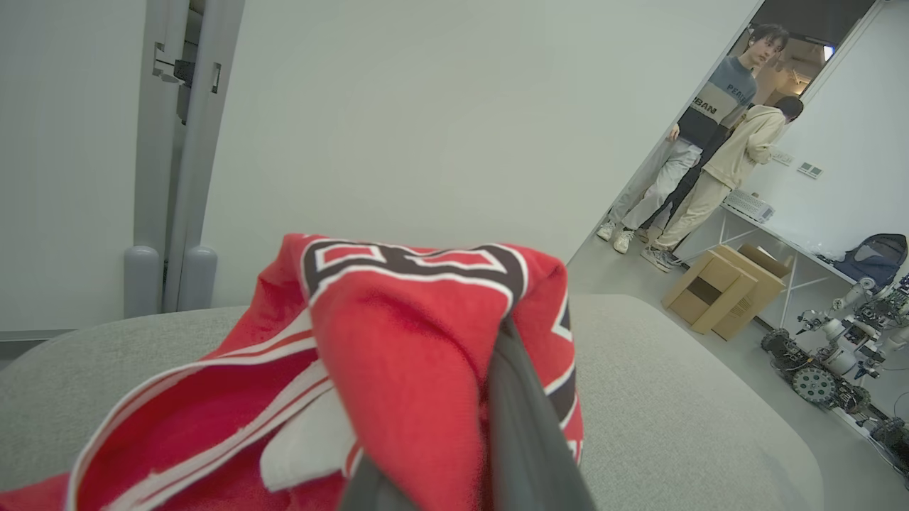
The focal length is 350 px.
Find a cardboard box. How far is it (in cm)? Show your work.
Position in the image: (714, 284)
Opposite edges: (684, 318), (734, 264)
Size in the image = √((734 - 684)² + (318 - 264)²) = 74 px
Actual size ≈ 45.1 cm
Depth = focal length · actual size / size in the image = 350 · 45.1 / 74 = 213.3 cm
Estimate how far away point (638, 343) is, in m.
0.631
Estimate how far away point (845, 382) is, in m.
2.098
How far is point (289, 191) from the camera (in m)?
0.526
